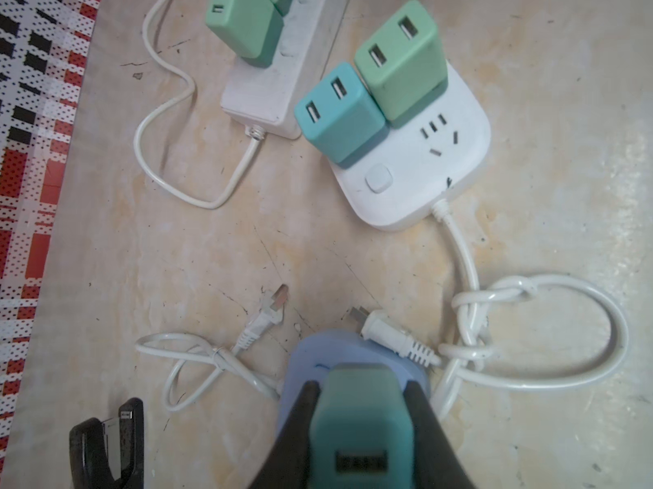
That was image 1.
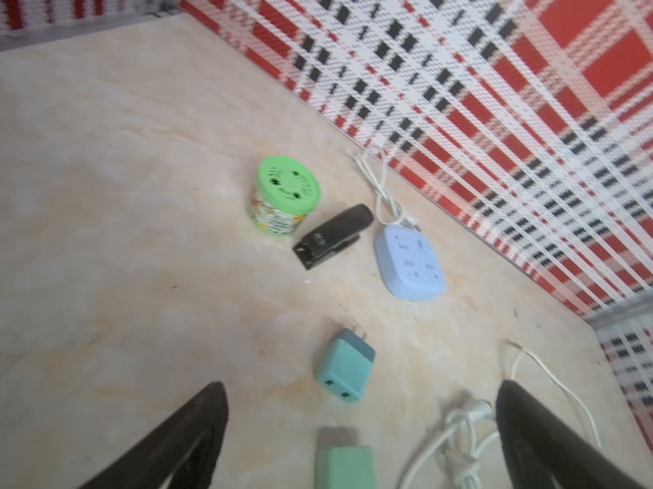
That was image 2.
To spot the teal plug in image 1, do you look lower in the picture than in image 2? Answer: no
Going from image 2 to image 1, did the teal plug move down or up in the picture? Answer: up
